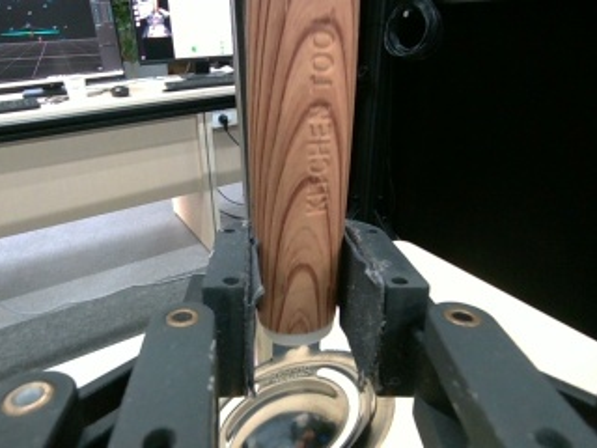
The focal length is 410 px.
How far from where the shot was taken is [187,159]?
1637mm

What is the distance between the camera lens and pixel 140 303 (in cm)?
157.9

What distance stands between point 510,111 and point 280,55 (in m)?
1.191

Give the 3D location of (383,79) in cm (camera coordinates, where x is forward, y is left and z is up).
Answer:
(140.9, -28.5, 49.4)

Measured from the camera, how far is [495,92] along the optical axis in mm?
1124

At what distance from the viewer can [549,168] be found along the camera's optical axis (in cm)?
106.5

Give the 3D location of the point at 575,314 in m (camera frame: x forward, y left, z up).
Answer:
(1.106, -0.714, -0.235)

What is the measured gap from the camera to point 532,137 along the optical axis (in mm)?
1078

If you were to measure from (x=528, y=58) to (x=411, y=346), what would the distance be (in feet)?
3.855

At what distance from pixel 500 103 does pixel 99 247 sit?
70.24 inches

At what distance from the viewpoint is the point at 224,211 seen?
7.132 ft

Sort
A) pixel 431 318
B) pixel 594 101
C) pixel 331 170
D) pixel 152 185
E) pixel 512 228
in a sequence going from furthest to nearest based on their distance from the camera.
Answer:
pixel 152 185, pixel 512 228, pixel 594 101, pixel 331 170, pixel 431 318

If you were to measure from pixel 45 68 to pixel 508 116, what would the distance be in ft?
5.474

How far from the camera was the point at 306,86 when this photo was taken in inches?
3.48

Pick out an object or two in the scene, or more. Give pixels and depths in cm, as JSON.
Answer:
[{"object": "wooden handle", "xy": [299, 159], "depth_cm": 9.2}]

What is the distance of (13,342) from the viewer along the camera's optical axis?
135.9 centimetres

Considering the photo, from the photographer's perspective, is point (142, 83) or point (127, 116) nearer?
point (127, 116)

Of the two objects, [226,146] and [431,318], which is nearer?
[431,318]
